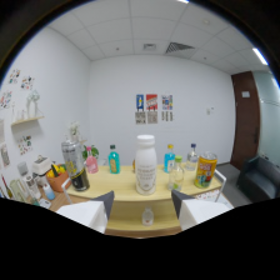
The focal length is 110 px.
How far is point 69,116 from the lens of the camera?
4.278ft

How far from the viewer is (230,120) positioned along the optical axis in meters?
2.041

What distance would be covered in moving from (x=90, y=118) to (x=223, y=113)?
118.28 inches

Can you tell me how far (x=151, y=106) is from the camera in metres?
1.979

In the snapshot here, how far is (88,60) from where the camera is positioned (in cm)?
155.5

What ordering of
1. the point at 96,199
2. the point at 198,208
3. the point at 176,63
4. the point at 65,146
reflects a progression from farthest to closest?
the point at 176,63 > the point at 65,146 > the point at 96,199 > the point at 198,208

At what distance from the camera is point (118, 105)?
1.963 metres

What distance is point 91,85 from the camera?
6.062 ft

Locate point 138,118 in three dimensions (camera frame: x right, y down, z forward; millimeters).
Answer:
(-37, -426, 2025)

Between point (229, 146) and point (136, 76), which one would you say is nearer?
point (136, 76)

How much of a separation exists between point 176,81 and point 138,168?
85.03 inches

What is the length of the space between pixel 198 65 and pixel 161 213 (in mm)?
2712

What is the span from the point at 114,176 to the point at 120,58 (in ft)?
7.521

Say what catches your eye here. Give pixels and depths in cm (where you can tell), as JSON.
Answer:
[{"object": "yellow can", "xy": [205, 170], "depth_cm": 23.8}, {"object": "clear bottle", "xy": [176, 175]}, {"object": "top wooden shelf", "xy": [125, 195], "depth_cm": 25.7}, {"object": "teal bottle", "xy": [113, 159], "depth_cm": 35.2}, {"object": "printed label", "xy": [145, 174], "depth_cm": 24.1}, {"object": "dark jar", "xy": [75, 168], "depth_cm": 23.6}]

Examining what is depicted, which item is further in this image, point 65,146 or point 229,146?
point 229,146

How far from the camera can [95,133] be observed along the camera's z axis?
6.818 feet

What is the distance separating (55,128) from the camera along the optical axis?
1.003 meters

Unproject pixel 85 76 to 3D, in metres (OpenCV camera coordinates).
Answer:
(-1.040, -1.222, 1.626)
